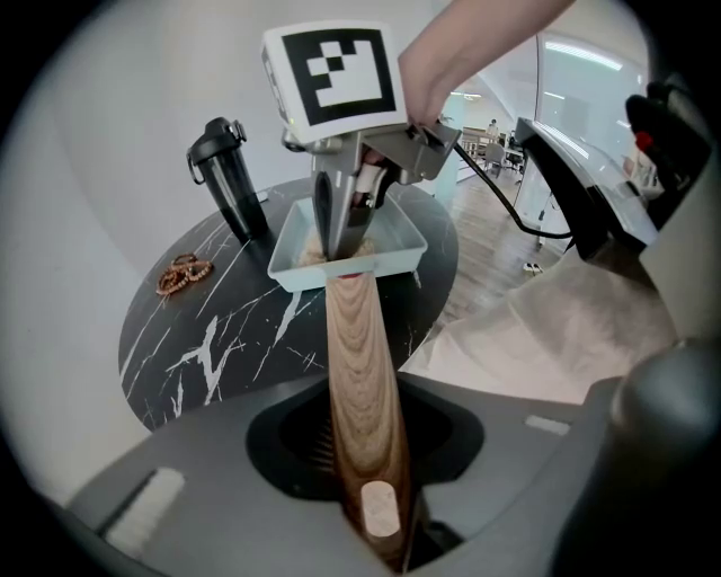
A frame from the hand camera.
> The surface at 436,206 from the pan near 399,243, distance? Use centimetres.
The distance is about 15.9 cm.
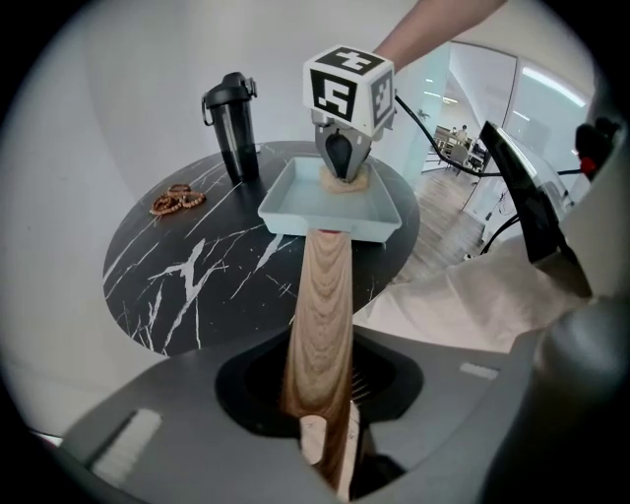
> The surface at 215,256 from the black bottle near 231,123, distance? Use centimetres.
The distance is about 24.4 cm.
